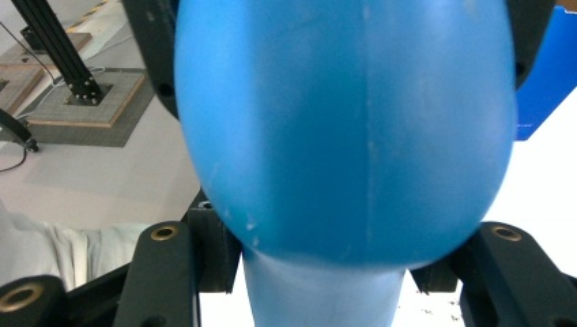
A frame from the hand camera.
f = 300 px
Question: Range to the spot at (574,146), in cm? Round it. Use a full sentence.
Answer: From where the picture was taken, the spot at (574,146) is about 36 cm away.

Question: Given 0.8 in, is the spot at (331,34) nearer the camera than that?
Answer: no

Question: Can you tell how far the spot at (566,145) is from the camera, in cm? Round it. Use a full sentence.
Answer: Along the camera's viewing axis, the spot at (566,145) is 36 cm out.

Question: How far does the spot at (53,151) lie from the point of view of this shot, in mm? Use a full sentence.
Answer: Along the camera's viewing axis, the spot at (53,151) is 1267 mm out.

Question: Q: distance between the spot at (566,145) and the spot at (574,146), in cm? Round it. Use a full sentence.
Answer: Going straight from the spot at (566,145) to the spot at (574,146) covers 1 cm.

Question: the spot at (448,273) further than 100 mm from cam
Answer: no

